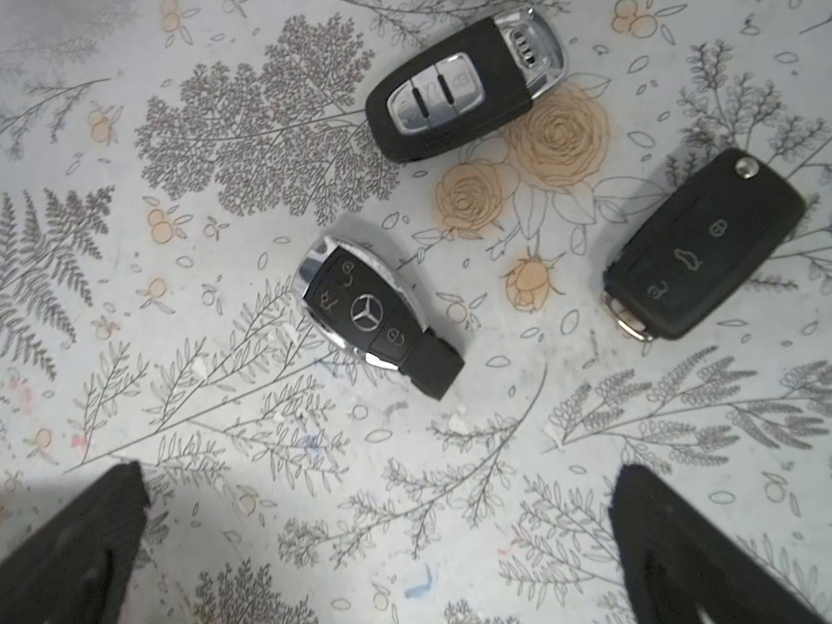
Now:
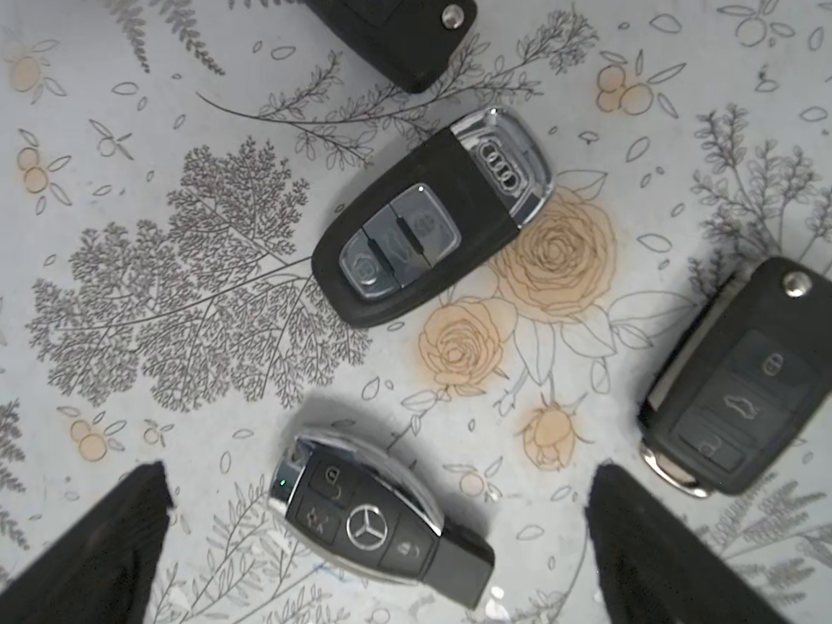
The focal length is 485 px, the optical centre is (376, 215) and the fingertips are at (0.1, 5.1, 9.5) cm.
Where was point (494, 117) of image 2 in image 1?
[528, 15]
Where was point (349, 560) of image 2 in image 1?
[346, 340]
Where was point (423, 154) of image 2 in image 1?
[467, 32]
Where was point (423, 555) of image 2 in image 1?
[407, 345]
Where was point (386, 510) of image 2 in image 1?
[385, 302]
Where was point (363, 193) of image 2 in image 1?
[416, 56]
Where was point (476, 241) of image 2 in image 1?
[497, 102]
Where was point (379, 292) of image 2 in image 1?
[414, 129]
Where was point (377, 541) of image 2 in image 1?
[372, 325]
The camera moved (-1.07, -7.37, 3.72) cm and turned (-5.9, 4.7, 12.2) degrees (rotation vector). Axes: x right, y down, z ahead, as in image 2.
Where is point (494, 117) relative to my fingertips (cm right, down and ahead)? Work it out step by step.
In image 1: (528, 15)
Lens distortion: small
Corrected for the turn = (528, 15) rotated by (5.9, -4.7, -12.2) degrees = (440, -66)
Shift in y = -66 - 117 = -183 px
Pixels from centre = -66 - 215 = -281 px
Depth = (focal length × move down - pixels from centre × move ahead) / shift = (485 × (-7.37) - (-281) × 3.72) / (-183) = (-3574.45 - (-1045.32)) / (-183) = -2529.13 / (-183) = 13.8 cm
Right of the camera ≈ 3.4 cm
Down from the camera ≈ -2.6 cm
Offset = (right, down, depth) - fingertips = (3.4, -2.6, 13.8) - (0.1, 5.1, 9.5) = (3.3, -7.7, 4.3) cm
Between the fingers? no
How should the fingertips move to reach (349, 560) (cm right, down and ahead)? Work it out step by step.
In image 1: (346, 340)
Lens distortion: small
Corrected for the turn = (346, 340) rotated by (5.9, -4.7, -12.2) degrees = (329, 296)
Shift in y = 296 - 560 = -264 px
Pixels from centre = 296 - 215 = 81 px
Depth = (focal length × move down - pixels from centre × move ahead) / shift = (485 × (-7.37) - 81 × 3.72) / (-264) = (-3574.45 - 301.32) / (-264) = -3875.77 / (-264) = 14.7 cm
Right of the camera ≈ -0.8 cm
Down from the camera ≈ 9.7 cm
Offset = (right, down, depth) - fingertips = (-0.8, 9.7, 14.7) - (0.1, 5.1, 9.5) = (-0.9, 4.6, 5.2) cm
Between the fingers? no
